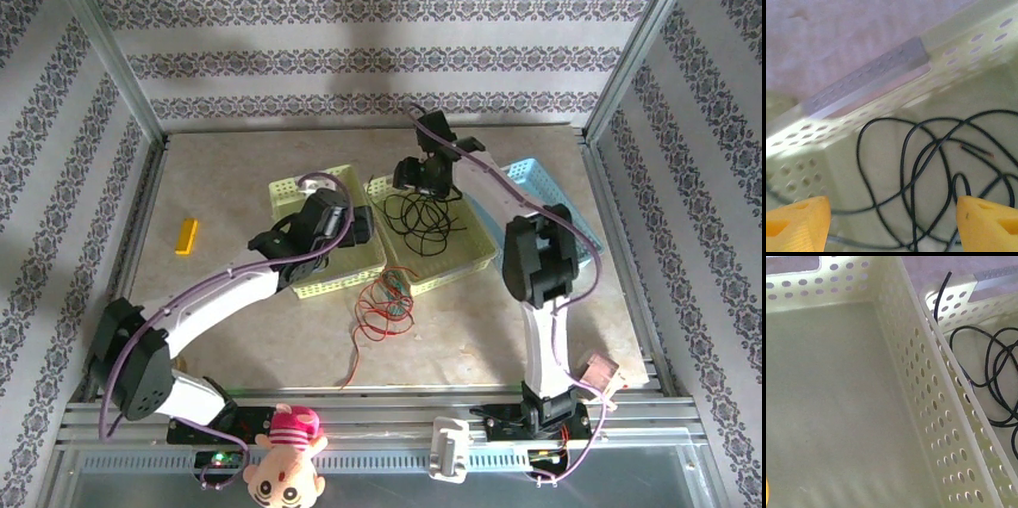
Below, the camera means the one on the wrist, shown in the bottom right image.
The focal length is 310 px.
The surface at x=822, y=324 is how far from the camera?
1) 16.9 cm
2) 31.5 cm
Answer:
2
Which of the surface at x=985, y=305 and the surface at x=879, y=457 is the camera farther from?
1) the surface at x=985, y=305
2) the surface at x=879, y=457
Answer:
1
How much distance separates the camera from the surface at x=812, y=273?
1) 28.0 cm
2) 16.8 cm
Answer:
1
How far from the surface at x=985, y=305 is the surface at x=904, y=346?
1) 7.0 cm
2) 10.8 cm
Answer:
2
Please tell me the depth of the surface at x=925, y=269 as seen from the camera.
1) 37.6 cm
2) 225.1 cm
3) 123.9 cm
4) 68.2 cm
Answer:
1
